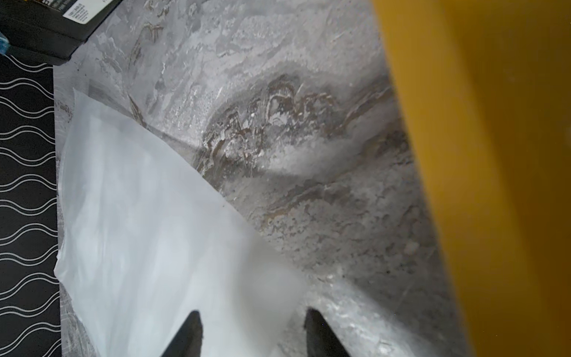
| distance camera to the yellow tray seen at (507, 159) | 0.09 metres |
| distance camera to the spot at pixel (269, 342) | 0.13 metres |
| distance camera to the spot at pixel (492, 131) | 0.09 metres |
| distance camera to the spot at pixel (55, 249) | 0.40 metres |
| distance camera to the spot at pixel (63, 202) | 0.34 metres |
